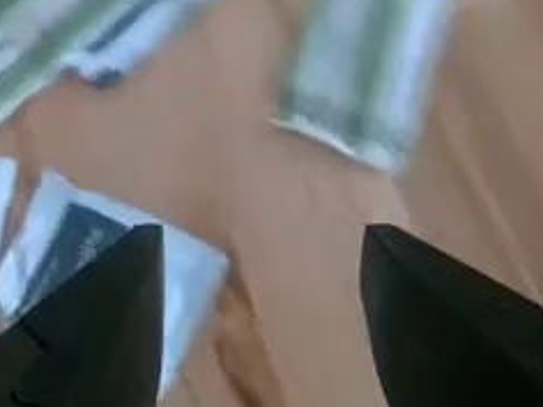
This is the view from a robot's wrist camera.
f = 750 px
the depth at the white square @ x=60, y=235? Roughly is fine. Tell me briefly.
Roughly 8 inches.

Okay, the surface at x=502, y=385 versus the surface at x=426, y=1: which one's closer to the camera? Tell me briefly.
That would be the surface at x=502, y=385.

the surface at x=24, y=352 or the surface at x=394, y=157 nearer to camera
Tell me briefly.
The surface at x=24, y=352, I think.

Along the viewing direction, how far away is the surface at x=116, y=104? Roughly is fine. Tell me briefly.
The depth is 8 inches.

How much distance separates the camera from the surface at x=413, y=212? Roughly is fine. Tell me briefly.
It's roughly 8 inches from the lens.

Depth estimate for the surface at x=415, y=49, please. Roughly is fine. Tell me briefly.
8 inches.

